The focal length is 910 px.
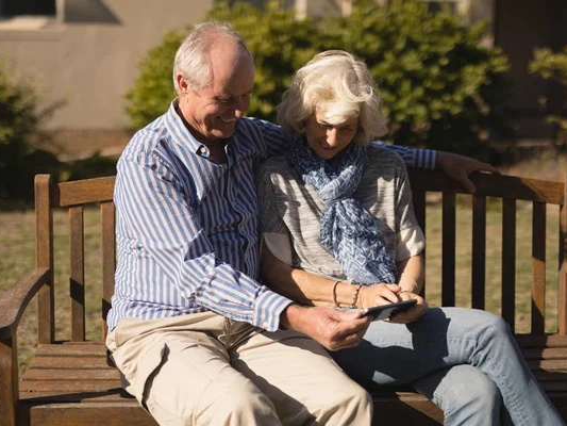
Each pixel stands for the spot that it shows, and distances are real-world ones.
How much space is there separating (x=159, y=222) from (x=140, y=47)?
352 inches

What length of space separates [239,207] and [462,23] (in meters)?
8.34

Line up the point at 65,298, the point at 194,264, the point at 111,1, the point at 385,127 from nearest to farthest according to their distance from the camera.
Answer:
the point at 194,264 → the point at 385,127 → the point at 65,298 → the point at 111,1

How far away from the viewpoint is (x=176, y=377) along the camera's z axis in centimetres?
301

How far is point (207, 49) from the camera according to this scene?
3266 mm

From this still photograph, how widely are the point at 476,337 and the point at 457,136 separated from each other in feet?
22.1

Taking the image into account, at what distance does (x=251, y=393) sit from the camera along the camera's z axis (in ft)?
9.44

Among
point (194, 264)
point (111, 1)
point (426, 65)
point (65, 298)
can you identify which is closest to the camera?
point (194, 264)

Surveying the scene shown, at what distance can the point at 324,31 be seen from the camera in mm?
9761

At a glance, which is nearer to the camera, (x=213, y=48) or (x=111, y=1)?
(x=213, y=48)

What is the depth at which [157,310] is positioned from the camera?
3.26 meters

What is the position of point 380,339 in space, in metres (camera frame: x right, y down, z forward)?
(0.36, 0.47, 3.39)

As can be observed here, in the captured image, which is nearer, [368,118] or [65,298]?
[368,118]

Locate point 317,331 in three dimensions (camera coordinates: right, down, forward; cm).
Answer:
(11, 40, 302)

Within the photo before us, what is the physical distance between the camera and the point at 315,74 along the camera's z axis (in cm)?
360

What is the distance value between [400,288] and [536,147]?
8237 mm

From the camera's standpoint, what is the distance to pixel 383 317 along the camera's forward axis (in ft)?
10.6

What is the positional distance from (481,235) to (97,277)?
3657 mm

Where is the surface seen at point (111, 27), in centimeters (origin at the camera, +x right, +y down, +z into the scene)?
(-222, -239, 1166)

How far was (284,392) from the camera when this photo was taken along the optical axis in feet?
10.3

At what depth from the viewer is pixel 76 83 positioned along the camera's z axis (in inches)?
463

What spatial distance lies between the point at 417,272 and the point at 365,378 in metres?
0.52
